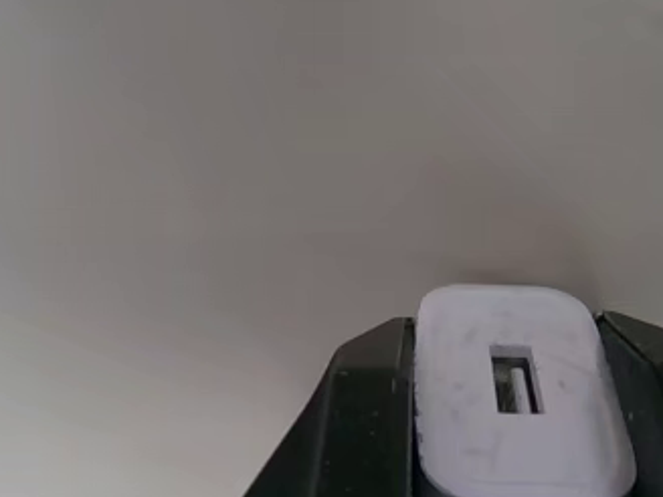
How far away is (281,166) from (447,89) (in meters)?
0.023

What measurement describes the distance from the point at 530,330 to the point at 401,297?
1.7 centimetres

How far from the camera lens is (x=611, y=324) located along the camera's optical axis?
91mm

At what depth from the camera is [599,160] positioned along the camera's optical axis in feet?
0.292

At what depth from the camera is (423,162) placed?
3.73 inches

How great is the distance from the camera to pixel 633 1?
8.3 centimetres

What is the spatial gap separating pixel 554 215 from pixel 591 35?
0.068 feet

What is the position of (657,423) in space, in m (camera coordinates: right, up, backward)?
(0.031, -0.017, -0.073)

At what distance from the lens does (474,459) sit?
0.255ft

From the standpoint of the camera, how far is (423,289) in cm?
10.1

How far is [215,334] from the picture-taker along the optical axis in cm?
11.8

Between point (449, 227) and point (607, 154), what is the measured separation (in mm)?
20

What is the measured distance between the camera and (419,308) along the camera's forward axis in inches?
4.03

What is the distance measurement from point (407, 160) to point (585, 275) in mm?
26

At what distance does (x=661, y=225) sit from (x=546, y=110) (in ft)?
0.062

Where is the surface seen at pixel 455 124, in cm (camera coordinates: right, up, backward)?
(1.5, 1.4, -9.2)

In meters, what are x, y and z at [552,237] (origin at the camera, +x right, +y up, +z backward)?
(0.026, 0.001, -0.093)

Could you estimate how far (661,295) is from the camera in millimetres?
92
